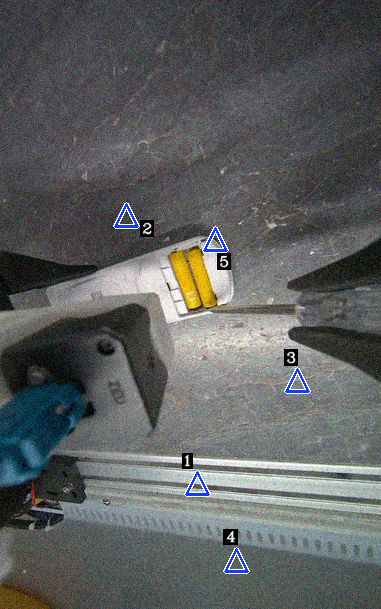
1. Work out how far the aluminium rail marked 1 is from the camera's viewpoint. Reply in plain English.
The aluminium rail marked 1 lies at roughly 0.240 metres from the camera.
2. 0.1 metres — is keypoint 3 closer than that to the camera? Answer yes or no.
No.
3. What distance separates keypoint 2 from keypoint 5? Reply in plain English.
The distance of keypoint 2 from keypoint 5 is about 0.068 metres.
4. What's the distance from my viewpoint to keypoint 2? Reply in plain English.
The z-distance from the camera to keypoint 2 is 0.167 metres.
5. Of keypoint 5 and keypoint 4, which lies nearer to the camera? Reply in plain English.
Of keypoint 5 and keypoint 4, the one in front from the camera's view is keypoint 5.
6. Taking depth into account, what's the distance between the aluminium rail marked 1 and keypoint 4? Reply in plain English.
Measured point to point, the aluminium rail marked 1 and keypoint 4 are 0.124 metres apart.
